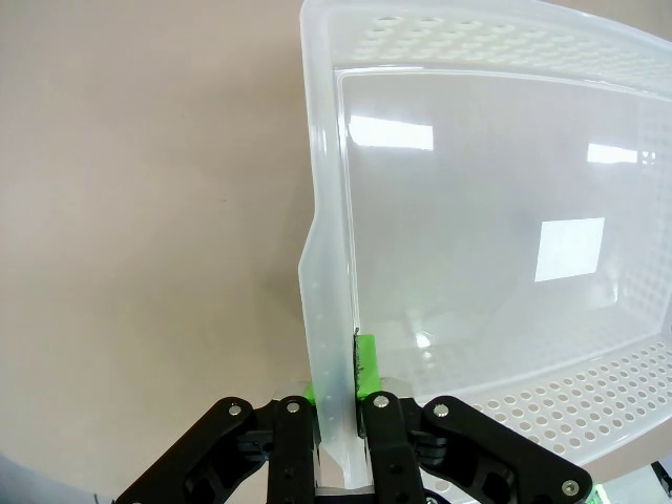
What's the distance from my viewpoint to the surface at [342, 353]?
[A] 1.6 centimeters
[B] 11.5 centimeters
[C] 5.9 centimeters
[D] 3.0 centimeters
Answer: B
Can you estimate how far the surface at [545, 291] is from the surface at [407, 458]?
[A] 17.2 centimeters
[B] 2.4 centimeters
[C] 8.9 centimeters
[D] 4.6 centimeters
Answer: A
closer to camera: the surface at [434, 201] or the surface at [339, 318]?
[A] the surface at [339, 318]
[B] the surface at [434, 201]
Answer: A
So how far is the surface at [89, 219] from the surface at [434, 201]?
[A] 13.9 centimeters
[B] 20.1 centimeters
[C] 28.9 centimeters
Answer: B
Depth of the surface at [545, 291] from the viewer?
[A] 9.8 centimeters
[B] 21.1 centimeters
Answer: B
